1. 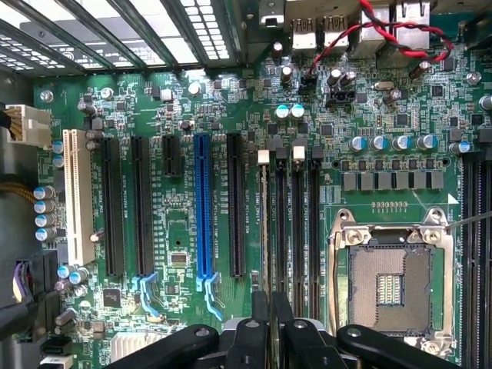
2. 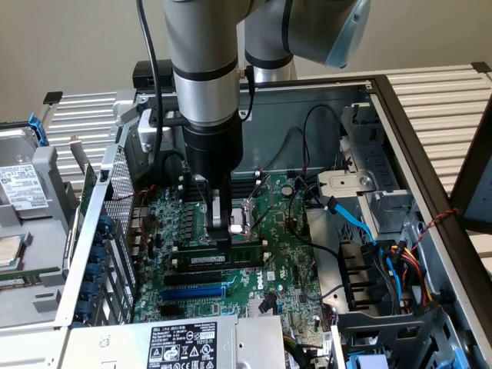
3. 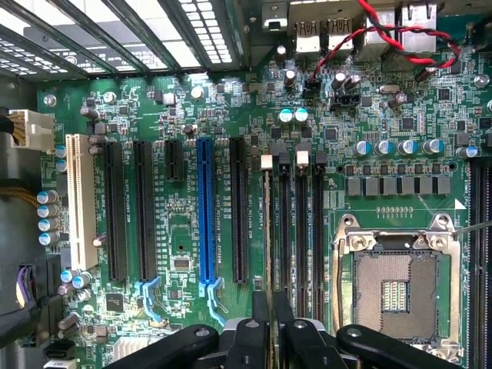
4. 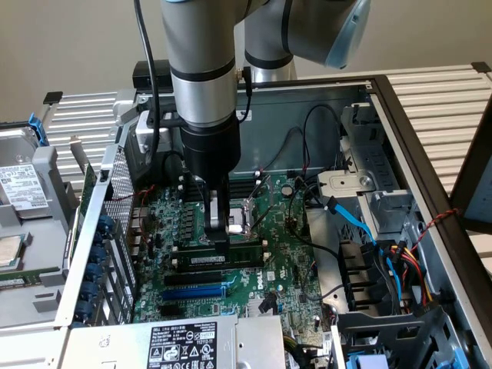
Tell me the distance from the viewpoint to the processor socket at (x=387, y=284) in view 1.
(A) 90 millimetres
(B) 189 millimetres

B

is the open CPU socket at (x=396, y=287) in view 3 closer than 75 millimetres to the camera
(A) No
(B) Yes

A

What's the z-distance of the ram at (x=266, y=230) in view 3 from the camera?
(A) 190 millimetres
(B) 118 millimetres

A

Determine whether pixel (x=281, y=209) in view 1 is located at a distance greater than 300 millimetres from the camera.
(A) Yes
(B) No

B

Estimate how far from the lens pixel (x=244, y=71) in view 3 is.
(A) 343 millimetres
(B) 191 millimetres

B

